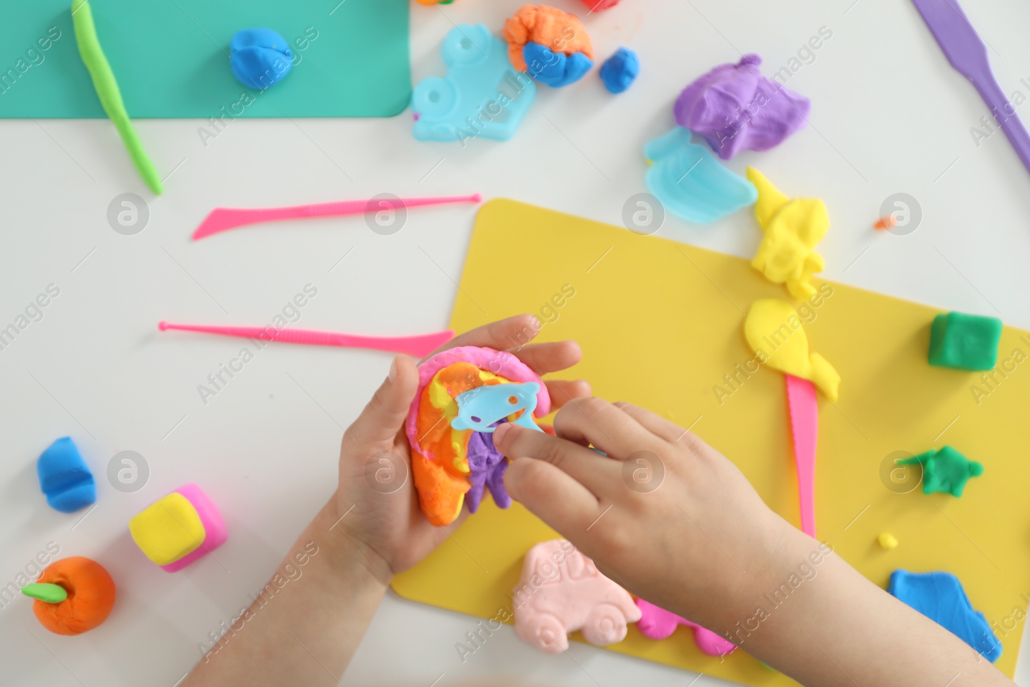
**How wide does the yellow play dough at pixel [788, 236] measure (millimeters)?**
34 millimeters.

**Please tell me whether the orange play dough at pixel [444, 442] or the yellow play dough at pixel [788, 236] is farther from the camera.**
The yellow play dough.

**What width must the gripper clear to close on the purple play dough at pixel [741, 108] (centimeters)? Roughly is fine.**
6 centimeters.

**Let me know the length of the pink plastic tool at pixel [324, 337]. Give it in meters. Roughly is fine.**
0.13 meters.

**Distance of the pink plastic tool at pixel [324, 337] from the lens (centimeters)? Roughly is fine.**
39 centimeters.

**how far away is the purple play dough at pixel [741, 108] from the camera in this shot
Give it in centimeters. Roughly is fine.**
38 centimeters.

